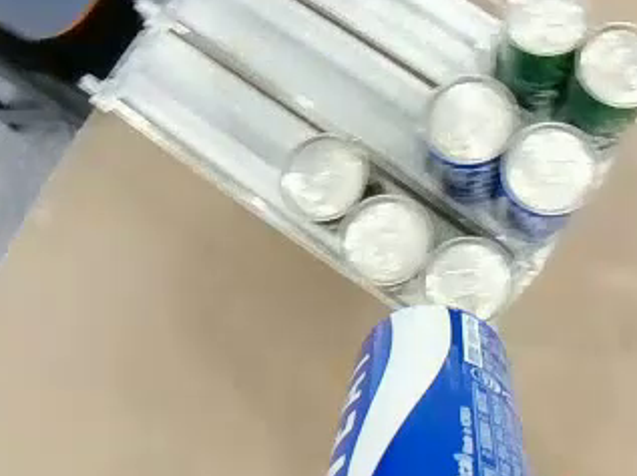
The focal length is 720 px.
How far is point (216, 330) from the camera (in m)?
0.540
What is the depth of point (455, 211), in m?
0.523
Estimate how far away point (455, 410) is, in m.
0.156
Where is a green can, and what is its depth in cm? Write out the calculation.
Position in the image: (543, 13)
Edges: (501, 39), (575, 49)
Size in pixels = √((575 - 501)² + (49 - 39)²) = 75 px
True size ≈ 4.2 cm
Depth = focal length · true size / size in pixels = 720 · 4.2 / 75 = 40.3 cm
